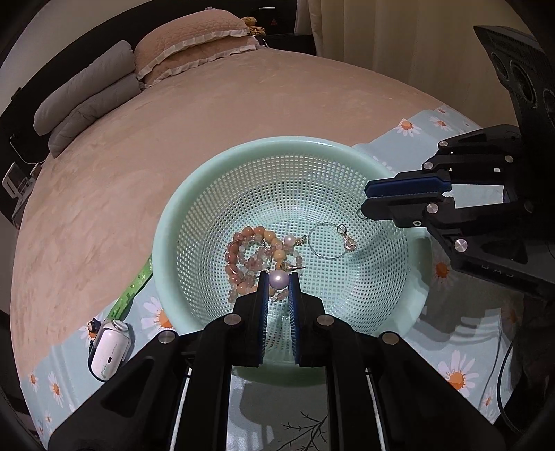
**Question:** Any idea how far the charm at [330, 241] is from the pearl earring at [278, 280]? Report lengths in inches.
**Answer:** The 3D distance between the charm at [330, 241] and the pearl earring at [278, 280] comes to 4.5 in.

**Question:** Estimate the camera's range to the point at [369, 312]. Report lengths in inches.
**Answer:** Seen from the camera, the point at [369, 312] lies at a depth of 6.0 in.

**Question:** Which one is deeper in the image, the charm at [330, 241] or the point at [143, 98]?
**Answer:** Checking the point at [143, 98] against the charm at [330, 241], the farther from the camera turns out to be the point at [143, 98].

